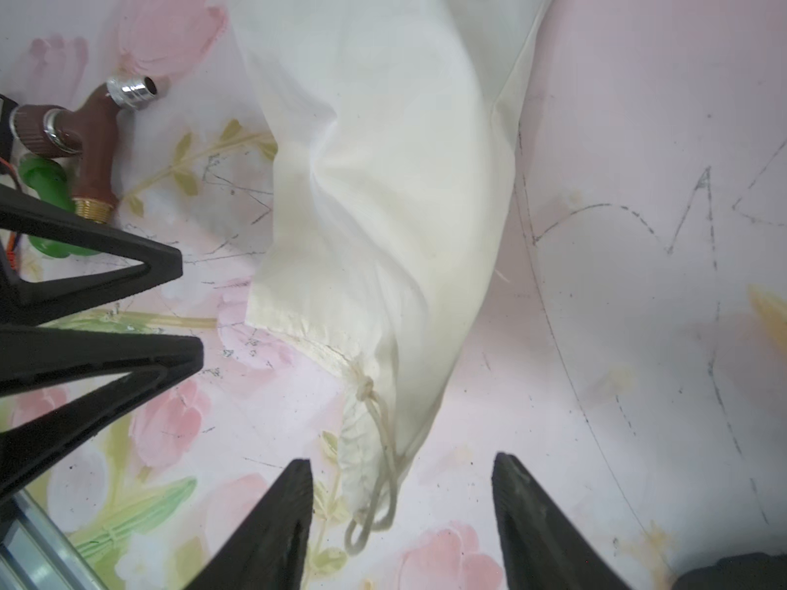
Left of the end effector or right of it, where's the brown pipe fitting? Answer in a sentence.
With respect to the fingers, the brown pipe fitting is located on the left.
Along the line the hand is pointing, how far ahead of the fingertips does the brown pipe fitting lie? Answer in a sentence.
Measured along the approach axis, the fingertips are short of the brown pipe fitting by 0.22 meters.
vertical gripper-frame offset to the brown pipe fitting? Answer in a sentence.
To line the gripper up with the brown pipe fitting in its own frame, it must move 0.07 meters up.
